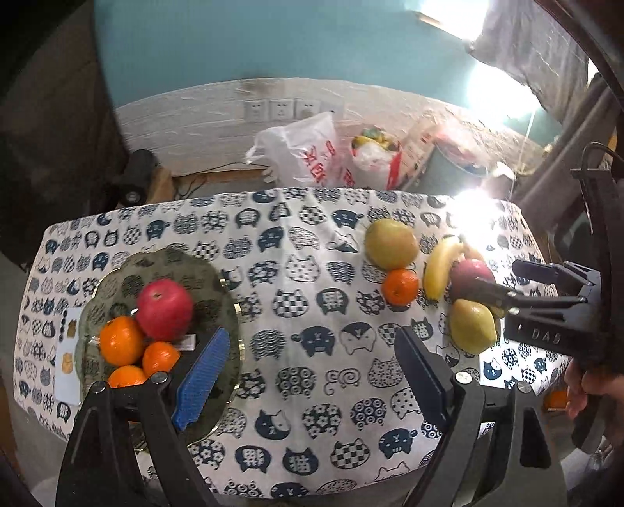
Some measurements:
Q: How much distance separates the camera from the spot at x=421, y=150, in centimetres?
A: About 75.4 cm.
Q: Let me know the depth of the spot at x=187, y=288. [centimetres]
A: Around 29.2 cm.
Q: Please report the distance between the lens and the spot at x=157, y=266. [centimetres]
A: Close to 29.7 cm.
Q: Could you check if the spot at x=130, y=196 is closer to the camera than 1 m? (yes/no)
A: Yes
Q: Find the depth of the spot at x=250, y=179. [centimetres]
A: 91.3 cm, roughly.
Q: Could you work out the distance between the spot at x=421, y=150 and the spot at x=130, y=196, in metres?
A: approx 1.056 m
